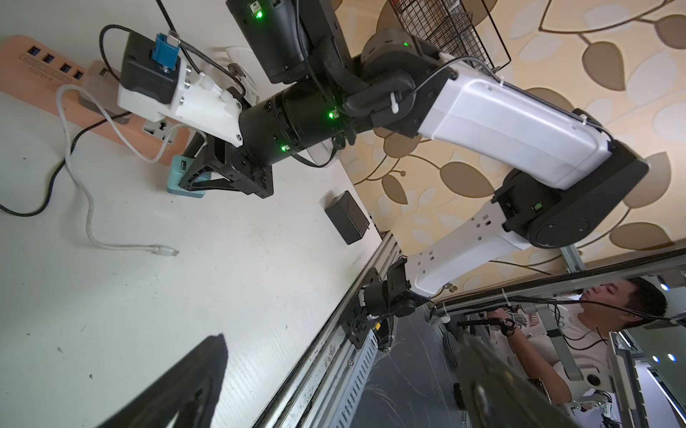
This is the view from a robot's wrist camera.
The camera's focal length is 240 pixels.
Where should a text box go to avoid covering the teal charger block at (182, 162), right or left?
Right
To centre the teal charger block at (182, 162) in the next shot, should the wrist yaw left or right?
Left
